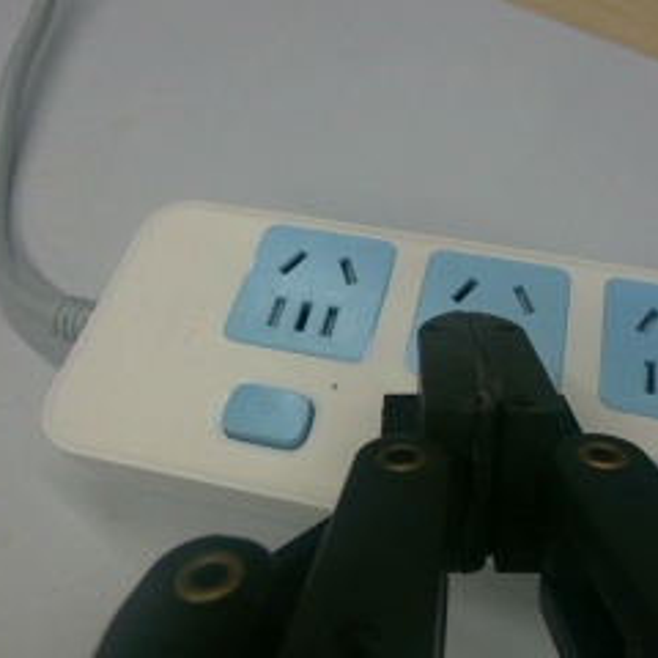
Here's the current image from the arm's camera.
**which way must the strip travel sideways to end up centred in the photo?**
Right

**Is the blue switch button narrower than a width of 3 cm? Write 1 for yes and 0 for no.**
1

